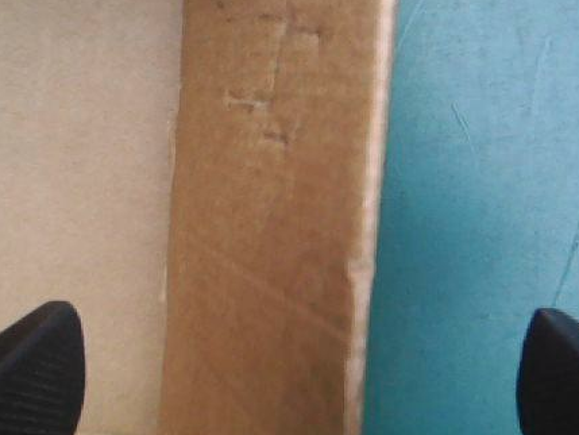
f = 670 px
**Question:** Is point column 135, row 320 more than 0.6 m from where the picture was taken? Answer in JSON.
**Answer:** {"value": false}

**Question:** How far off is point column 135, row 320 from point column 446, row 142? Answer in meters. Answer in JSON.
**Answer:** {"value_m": 0.122}

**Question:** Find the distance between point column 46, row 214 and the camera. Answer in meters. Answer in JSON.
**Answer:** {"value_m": 0.234}

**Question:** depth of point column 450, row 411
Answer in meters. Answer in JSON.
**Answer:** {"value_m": 0.228}

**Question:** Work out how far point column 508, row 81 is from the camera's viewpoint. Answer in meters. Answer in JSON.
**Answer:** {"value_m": 0.214}

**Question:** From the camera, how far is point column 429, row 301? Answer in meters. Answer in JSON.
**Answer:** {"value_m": 0.225}

